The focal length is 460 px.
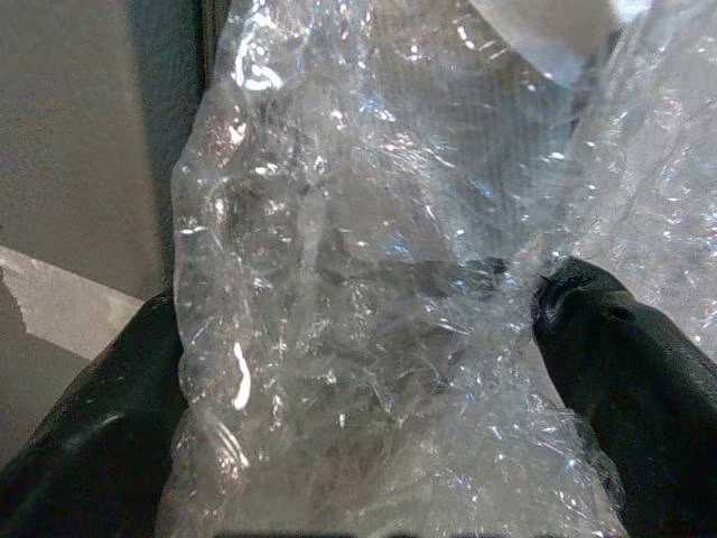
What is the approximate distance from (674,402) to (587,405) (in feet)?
0.065

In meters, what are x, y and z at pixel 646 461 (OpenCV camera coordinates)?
(0.040, 0.027, 0.063)

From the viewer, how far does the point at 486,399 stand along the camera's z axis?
0.306 ft

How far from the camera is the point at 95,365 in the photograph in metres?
0.064

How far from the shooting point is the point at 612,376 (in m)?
0.071

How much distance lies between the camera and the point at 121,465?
61 millimetres

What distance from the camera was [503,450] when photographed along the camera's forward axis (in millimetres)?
92

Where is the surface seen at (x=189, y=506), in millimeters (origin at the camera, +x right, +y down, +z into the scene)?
(-27, 37, 72)

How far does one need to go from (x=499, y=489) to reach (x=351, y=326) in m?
0.044

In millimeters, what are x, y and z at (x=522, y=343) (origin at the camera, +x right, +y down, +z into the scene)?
(33, 15, 94)

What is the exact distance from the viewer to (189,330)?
71mm

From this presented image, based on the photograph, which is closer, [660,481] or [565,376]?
[660,481]

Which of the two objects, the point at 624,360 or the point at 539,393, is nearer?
the point at 624,360

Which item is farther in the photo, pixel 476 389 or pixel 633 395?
pixel 476 389

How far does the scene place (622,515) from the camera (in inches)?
2.93

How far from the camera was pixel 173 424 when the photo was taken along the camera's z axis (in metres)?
0.067

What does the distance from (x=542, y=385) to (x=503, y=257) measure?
2.8cm

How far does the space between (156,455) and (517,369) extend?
0.069 m

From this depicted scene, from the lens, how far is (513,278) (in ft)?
0.305
